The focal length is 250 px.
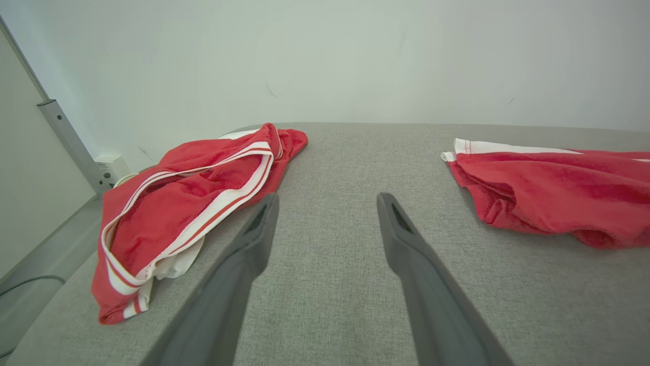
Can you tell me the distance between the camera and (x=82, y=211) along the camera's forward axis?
0.68 meters

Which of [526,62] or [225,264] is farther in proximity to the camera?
[526,62]

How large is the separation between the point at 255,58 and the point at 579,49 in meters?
0.67

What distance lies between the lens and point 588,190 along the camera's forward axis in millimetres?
202

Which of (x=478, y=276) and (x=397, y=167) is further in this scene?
(x=397, y=167)

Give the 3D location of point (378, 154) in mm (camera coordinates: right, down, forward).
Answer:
(70, -26, 320)

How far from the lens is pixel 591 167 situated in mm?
217

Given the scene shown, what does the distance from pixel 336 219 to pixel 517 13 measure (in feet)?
1.78

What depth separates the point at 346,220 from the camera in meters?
0.23

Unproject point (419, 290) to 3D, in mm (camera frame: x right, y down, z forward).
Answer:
(25, 30, 64)

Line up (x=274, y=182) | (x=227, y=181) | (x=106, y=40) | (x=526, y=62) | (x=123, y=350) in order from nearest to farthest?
(x=123, y=350) < (x=227, y=181) < (x=274, y=182) < (x=526, y=62) < (x=106, y=40)

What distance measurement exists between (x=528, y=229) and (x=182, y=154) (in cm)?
31.8

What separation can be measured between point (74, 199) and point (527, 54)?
1.16 meters

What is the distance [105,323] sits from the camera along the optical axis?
0.548 feet

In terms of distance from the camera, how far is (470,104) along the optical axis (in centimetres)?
55.1

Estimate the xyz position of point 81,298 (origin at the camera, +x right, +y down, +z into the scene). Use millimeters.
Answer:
(-203, 104, 196)

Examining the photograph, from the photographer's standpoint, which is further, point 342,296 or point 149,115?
point 149,115

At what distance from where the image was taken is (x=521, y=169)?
0.23 meters

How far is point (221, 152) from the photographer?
0.817ft

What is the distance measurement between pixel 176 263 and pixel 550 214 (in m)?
0.29

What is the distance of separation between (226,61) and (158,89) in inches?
8.40

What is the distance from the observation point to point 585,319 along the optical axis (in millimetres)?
145

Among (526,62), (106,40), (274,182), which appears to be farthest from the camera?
(106,40)
